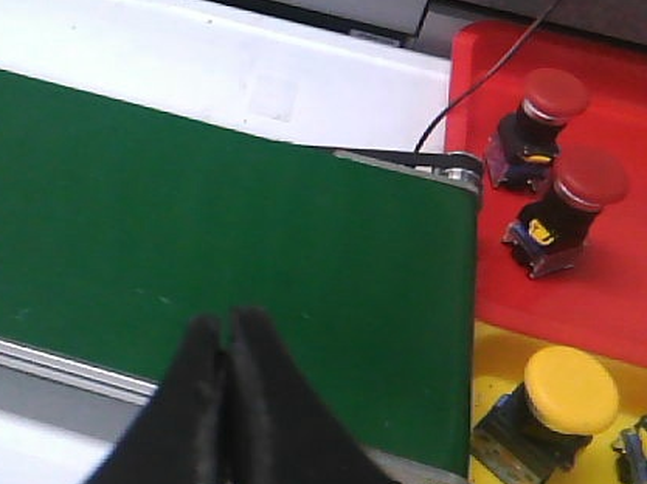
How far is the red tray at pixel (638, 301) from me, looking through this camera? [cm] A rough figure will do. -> Around 43cm
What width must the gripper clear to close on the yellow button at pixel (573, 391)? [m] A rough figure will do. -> Around 0.04m
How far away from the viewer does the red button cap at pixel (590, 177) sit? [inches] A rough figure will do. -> Around 15in
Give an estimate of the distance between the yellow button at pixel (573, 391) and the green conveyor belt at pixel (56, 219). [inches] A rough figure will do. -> Around 9in
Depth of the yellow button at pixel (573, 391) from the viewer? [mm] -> Around 311mm
